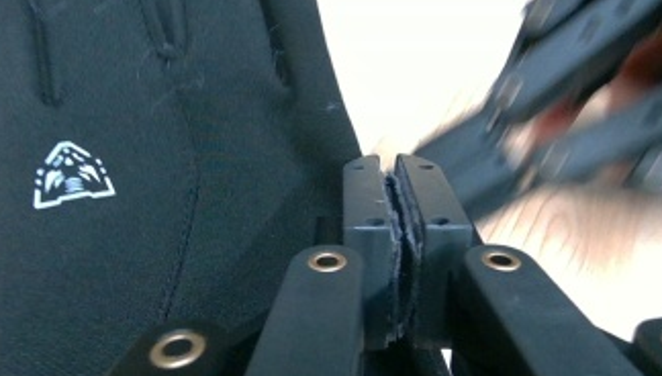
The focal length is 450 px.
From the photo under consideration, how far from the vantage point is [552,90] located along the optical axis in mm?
117

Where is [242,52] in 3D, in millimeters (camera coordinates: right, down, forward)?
(-30, -46, 155)

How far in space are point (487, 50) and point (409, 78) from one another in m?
0.050

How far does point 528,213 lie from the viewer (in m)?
0.167

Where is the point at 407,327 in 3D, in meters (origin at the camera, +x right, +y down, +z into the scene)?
(0.016, 0.029, 0.092)

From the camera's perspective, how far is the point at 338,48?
0.174m

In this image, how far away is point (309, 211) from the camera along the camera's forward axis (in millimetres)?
133

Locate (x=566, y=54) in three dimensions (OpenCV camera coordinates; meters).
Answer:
(0.062, -0.035, 0.113)

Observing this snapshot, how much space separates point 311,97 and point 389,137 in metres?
0.032

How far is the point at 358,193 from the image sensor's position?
99 mm

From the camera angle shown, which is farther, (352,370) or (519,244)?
(519,244)

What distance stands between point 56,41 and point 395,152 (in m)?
0.109

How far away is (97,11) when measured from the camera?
14.2 cm

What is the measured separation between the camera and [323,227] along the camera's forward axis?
101 mm

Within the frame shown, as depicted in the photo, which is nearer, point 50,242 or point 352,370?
point 352,370

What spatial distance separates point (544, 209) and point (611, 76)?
0.195ft

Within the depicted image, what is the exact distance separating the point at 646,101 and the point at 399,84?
0.301 feet

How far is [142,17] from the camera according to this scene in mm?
148

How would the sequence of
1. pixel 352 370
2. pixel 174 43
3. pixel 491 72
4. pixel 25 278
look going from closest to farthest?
pixel 352 370 < pixel 25 278 < pixel 174 43 < pixel 491 72

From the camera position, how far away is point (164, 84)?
0.139 metres

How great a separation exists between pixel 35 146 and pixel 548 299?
11.9 cm

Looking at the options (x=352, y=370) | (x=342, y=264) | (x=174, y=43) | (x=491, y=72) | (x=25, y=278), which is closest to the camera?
(x=352, y=370)
